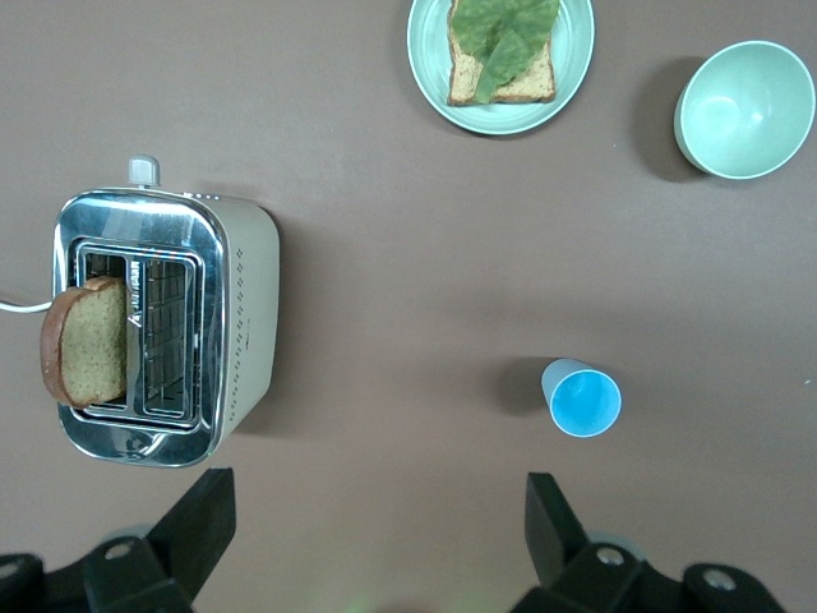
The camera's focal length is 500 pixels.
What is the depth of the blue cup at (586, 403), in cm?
54.2
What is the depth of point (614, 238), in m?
0.59
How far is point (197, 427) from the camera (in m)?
0.45
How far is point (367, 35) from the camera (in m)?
0.55
